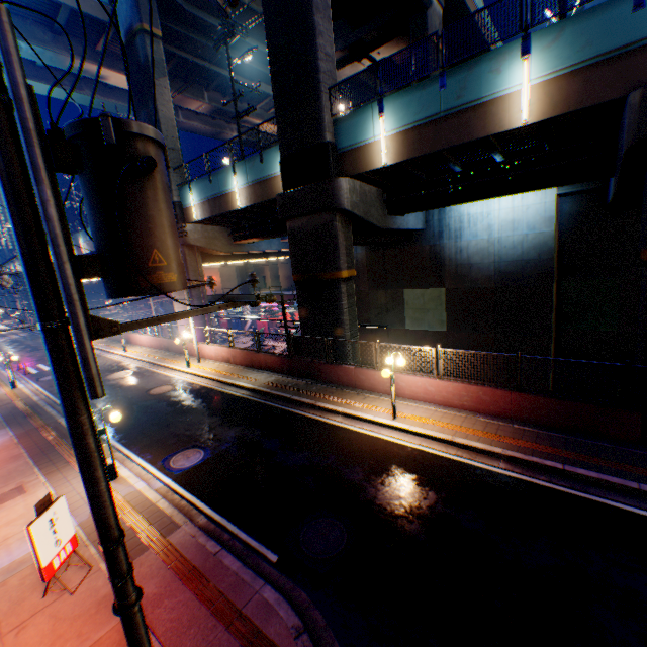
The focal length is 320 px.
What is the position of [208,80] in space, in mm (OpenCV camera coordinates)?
(-11660, -24708, 32875)

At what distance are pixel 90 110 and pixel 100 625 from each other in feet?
28.6

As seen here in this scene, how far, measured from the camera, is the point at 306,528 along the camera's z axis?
742cm

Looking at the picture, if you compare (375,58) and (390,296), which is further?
(375,58)

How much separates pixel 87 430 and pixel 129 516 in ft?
22.3

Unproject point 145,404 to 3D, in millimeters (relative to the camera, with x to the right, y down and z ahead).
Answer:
(-8618, 3931, 15625)

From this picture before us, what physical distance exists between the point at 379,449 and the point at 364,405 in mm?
2648

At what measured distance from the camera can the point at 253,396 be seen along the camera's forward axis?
15.2 m

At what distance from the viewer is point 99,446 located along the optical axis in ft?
10.5

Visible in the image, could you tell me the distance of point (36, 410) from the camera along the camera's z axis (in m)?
15.7

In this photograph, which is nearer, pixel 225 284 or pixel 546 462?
pixel 546 462

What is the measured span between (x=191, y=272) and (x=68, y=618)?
69.9ft

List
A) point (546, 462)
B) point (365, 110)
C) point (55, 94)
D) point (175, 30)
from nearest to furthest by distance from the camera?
point (546, 462), point (365, 110), point (175, 30), point (55, 94)

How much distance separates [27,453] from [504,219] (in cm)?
2500

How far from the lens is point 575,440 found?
9195 millimetres

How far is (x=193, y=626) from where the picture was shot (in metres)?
5.41

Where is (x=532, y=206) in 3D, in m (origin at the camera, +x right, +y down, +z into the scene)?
(11.64, -6.51, 18.03)

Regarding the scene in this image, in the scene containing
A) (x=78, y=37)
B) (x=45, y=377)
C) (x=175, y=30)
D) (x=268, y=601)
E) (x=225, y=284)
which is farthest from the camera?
(x=225, y=284)

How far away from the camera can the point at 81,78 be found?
97.7ft

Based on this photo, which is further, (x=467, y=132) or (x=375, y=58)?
(x=375, y=58)

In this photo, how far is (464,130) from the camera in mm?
11617

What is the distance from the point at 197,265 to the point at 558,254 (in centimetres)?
2420

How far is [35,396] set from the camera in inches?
702
